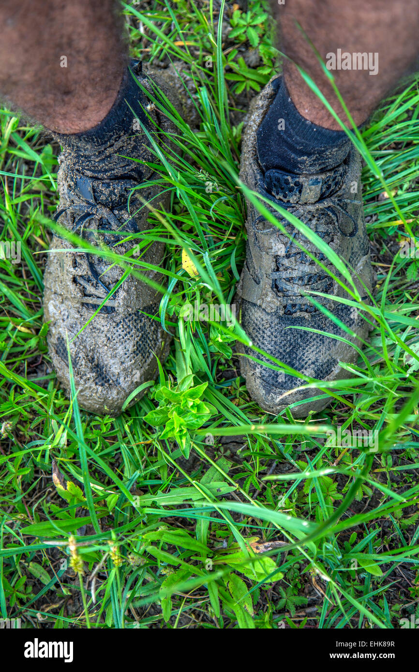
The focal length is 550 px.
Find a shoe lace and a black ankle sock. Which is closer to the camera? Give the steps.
Shoe lace: at (88, 215), depth ≈ 44.5 cm
Black ankle sock: at (112, 133), depth ≈ 40.4 cm
Comparison: 40.4 < 44.5
Closer: black ankle sock
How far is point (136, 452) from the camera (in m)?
0.489
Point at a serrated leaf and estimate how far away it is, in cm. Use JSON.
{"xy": [240, 592], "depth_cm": 43.4}
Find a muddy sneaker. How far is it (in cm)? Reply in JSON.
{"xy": [92, 274], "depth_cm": 45.6}
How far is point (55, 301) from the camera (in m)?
0.493
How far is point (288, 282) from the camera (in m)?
0.446
